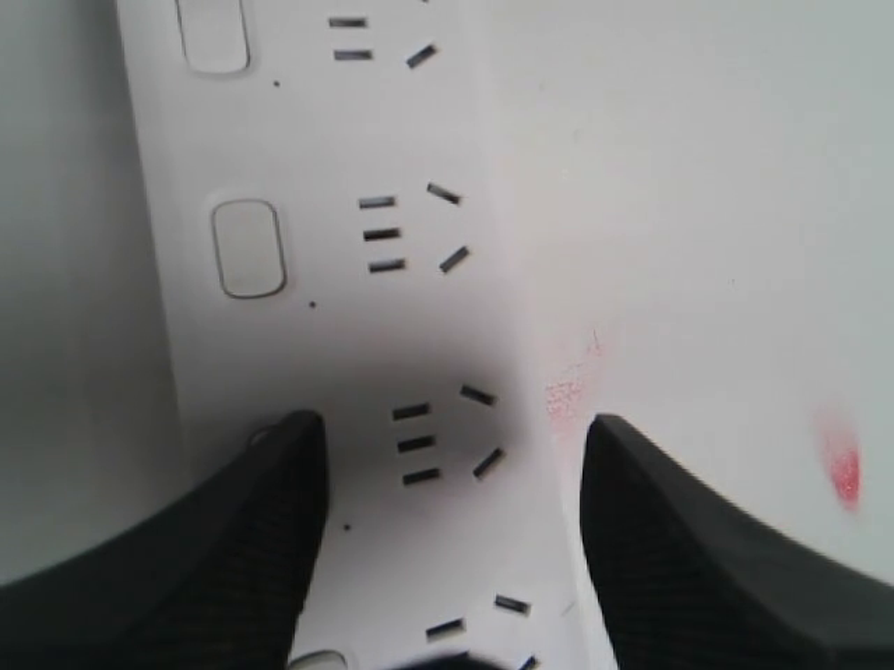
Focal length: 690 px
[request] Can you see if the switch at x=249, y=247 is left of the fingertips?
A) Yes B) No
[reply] A) Yes
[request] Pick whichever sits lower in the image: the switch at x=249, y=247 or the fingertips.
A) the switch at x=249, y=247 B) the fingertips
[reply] B) the fingertips
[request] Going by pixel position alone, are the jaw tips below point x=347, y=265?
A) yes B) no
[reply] A) yes
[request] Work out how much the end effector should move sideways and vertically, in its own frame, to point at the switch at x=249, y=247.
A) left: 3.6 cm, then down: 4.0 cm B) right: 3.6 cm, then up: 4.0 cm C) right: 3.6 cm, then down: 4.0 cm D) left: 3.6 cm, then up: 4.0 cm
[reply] D) left: 3.6 cm, then up: 4.0 cm
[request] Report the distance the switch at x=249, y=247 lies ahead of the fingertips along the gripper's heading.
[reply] 1.9 cm
